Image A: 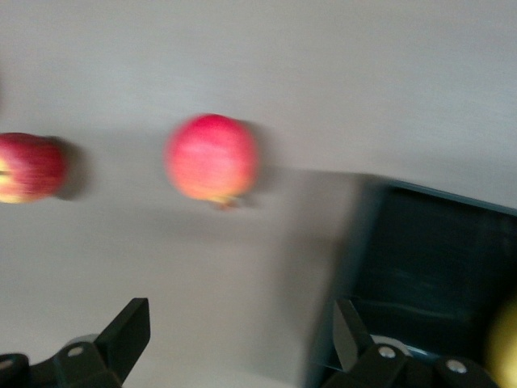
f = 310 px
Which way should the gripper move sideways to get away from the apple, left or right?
right
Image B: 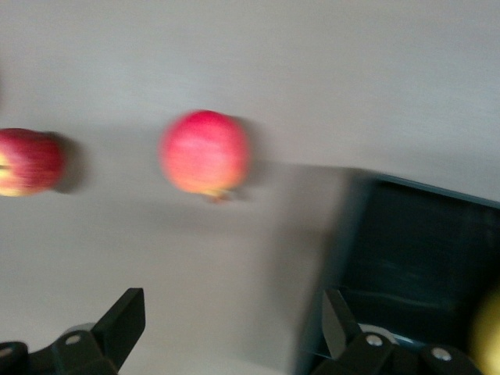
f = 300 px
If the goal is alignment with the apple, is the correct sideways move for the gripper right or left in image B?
left
